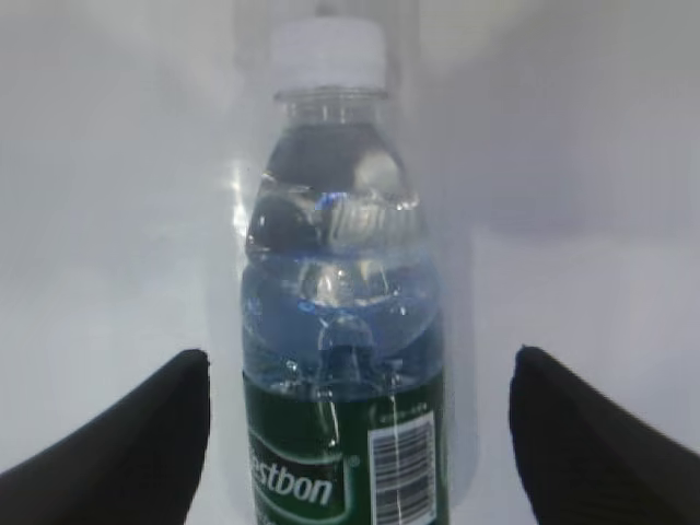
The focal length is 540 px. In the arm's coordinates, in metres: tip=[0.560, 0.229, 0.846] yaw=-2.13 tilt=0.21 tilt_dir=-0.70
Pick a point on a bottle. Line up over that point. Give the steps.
Bottle: at (341, 294)
Going straight down, the gripper lands at: (356, 348)
Gap right in the picture: about -0.004 m
Gap up in the picture: about 0.013 m
Picture right, in the arm's axes = (cos(yaw), sin(yaw)) = (cos(-2.13), sin(-2.13)) = (-0.531, -0.848)
Picture up, in the arm's axes = (-sin(yaw), cos(yaw)) = (0.848, -0.531)
Move = gap right * picture right + gap up * picture up = -0.004 * (-0.531, -0.848) + 0.013 * (0.848, -0.531) = (0.013, -0.004) m
Goal = tip + move = (0.560, 0.229) + (0.013, -0.004) = (0.573, 0.225) m
Distance to move = sqrt(0.013^2 + (-0.004)^2) = 0.014 m
Lined up before the move (within 0.02 m)? 0.014 < 0.02, so yes
